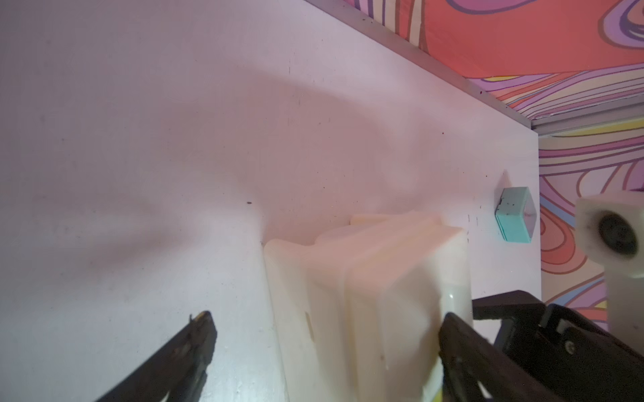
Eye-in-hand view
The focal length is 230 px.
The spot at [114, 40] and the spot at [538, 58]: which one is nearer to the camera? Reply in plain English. The spot at [114, 40], by the look of it.
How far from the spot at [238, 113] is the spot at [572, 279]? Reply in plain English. approx 66.7 centimetres
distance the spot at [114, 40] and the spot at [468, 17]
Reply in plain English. I'd say 30.1 centimetres.
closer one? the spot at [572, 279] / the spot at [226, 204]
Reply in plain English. It's the spot at [226, 204].
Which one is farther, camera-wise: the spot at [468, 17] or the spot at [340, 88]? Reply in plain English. It would be the spot at [468, 17].
